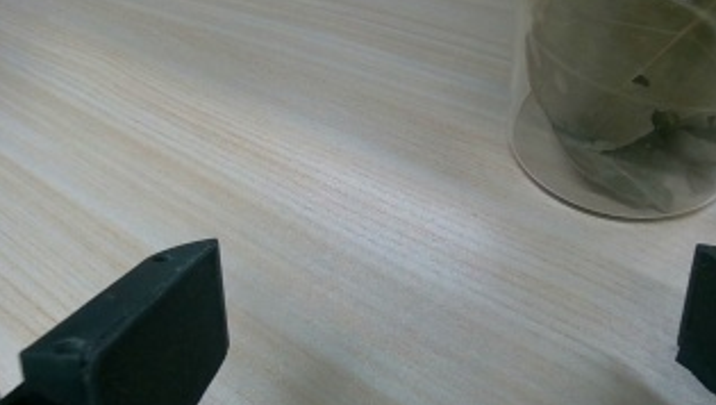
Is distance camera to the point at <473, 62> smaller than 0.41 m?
yes
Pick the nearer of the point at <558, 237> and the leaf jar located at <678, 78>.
leaf jar located at <678, 78>
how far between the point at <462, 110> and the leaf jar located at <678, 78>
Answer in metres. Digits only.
0.072
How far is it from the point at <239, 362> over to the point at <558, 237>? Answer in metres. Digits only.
0.085
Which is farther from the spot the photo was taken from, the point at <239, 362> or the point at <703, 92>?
point at <239, 362>
